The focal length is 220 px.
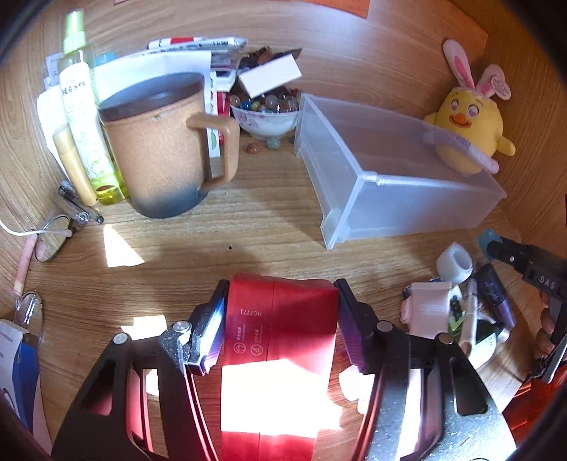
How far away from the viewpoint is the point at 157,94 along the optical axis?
102 mm

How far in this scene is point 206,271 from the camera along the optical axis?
0.518ft

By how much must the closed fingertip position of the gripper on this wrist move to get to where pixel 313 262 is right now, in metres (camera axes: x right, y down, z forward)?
(0.024, -0.008, 0.042)

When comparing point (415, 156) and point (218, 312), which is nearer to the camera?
point (218, 312)

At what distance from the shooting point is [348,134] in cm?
26.5

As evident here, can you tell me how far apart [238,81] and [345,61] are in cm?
18.5

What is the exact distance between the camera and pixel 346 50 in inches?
9.83

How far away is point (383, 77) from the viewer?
11.41 inches

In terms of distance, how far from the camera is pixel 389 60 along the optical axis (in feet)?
0.855

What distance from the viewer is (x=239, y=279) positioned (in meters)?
0.101

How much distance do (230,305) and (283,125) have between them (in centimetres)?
22.6

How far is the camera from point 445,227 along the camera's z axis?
0.207 metres

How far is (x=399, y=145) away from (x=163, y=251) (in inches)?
13.42

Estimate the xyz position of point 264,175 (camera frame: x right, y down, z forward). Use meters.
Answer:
(-0.021, -0.061, 0.238)

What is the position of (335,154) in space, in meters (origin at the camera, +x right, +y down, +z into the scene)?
(0.039, -0.056, 0.154)

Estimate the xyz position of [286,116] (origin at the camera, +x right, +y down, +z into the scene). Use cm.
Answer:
(0.4, -13.5, 23.5)

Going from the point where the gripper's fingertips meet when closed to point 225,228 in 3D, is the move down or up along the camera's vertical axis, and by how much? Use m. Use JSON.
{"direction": "up", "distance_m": 0.036}

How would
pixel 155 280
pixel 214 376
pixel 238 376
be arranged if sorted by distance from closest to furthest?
1. pixel 238 376
2. pixel 214 376
3. pixel 155 280

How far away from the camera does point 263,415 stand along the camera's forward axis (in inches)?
3.03

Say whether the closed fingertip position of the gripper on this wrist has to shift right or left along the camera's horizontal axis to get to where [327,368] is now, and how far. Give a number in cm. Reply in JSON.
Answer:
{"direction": "right", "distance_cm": 2.1}

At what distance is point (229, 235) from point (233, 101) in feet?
0.564

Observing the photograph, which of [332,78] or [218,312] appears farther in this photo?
[332,78]

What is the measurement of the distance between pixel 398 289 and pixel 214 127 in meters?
0.190

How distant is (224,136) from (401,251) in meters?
0.184

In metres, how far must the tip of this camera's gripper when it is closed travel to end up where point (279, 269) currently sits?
0.036

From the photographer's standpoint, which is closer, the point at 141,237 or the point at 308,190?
the point at 141,237

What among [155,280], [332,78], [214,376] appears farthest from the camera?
[332,78]
